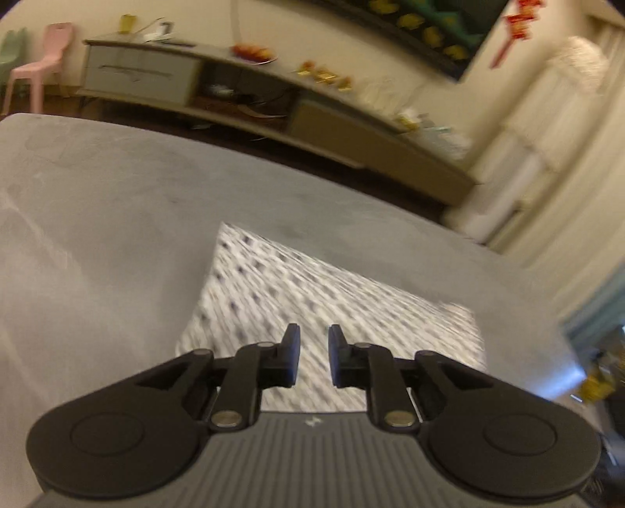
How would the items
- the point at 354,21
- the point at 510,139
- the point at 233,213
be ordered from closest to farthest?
the point at 233,213 → the point at 354,21 → the point at 510,139

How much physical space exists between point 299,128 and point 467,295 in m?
1.114

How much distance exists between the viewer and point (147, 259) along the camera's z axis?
0.232 m

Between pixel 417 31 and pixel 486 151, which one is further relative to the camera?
pixel 486 151

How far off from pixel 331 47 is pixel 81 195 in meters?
1.542

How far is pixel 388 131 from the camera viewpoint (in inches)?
51.61

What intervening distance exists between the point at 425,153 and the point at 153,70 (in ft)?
4.745

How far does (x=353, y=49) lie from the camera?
4.128 feet

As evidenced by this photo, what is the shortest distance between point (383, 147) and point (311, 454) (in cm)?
147.5

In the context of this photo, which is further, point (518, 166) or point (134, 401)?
point (518, 166)

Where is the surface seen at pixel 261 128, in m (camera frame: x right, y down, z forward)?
(-0.255, -0.634, 1.233)

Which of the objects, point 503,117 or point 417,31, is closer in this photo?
point 417,31

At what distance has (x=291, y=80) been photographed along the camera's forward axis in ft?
3.715

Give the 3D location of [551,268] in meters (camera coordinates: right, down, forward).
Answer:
(1.485, 0.032, 1.364)

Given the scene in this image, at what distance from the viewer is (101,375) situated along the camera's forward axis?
15.1 centimetres

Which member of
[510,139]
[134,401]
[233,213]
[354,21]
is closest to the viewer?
[134,401]

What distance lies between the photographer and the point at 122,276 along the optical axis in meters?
0.209

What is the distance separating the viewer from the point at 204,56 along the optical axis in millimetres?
971

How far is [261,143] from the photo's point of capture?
4.691ft

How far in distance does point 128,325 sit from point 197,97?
1340 mm

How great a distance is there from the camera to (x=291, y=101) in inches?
49.33

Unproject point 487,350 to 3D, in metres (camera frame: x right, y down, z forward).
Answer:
(0.251, 0.126, 0.353)

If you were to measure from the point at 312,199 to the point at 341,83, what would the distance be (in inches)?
52.92
